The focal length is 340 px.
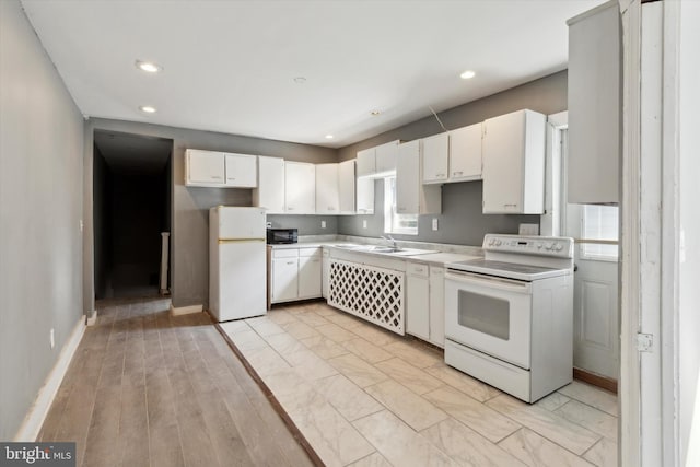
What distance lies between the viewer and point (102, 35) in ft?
7.46

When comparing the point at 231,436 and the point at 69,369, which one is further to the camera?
the point at 69,369

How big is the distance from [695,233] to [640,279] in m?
0.25

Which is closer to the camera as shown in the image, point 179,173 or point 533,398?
point 533,398

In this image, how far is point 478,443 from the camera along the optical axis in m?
1.95

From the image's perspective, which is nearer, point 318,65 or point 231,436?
point 231,436

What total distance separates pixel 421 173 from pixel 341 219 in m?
2.35

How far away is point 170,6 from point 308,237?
3.91 m

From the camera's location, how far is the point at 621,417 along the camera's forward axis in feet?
2.72

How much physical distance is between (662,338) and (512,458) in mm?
1449

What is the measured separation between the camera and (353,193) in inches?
195

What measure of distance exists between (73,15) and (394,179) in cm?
360

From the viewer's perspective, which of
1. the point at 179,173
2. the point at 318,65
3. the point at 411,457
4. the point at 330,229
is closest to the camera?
the point at 411,457

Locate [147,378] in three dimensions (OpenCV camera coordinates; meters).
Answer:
(-1.64, 1.17, 2.76)

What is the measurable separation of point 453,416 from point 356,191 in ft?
10.8

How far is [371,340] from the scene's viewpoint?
3.54 metres

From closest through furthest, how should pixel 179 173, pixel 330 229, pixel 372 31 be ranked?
pixel 372 31 < pixel 179 173 < pixel 330 229

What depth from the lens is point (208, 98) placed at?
345cm

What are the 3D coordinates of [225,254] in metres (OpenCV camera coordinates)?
(-1.52, 0.25, 4.17)

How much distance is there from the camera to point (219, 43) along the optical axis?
93.7 inches

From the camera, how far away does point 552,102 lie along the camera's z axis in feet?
9.34

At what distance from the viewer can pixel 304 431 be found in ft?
6.75

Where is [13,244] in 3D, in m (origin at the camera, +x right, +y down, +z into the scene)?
(-1.79, 0.06, 1.82)
